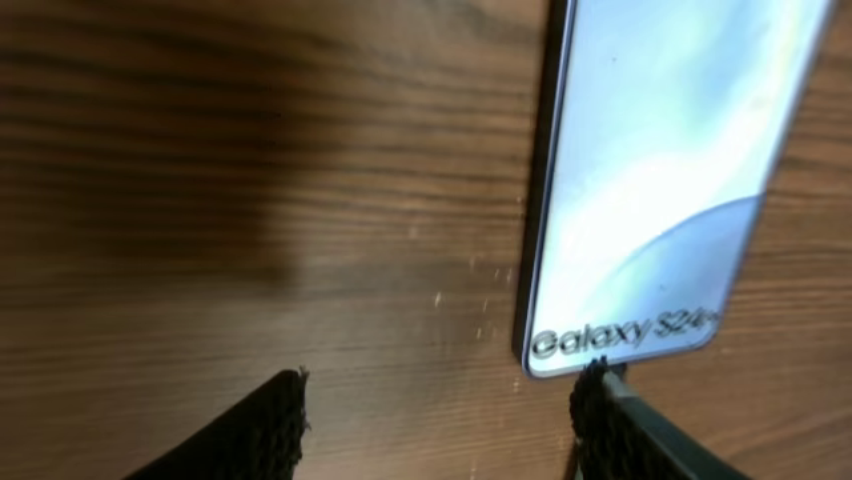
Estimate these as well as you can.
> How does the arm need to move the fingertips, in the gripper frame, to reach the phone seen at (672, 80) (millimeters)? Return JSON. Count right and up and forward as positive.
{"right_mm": 64, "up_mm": 61, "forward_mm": 46}
